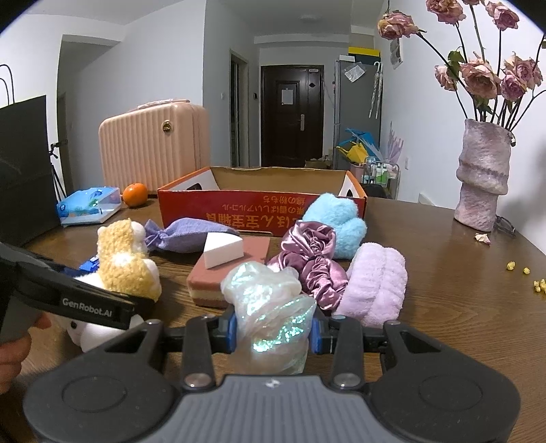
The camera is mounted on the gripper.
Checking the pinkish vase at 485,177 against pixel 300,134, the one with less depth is the pinkish vase at 485,177.
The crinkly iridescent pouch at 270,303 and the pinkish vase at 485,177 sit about 54.1 centimetres from each other.
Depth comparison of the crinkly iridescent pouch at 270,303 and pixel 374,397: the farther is the crinkly iridescent pouch at 270,303.
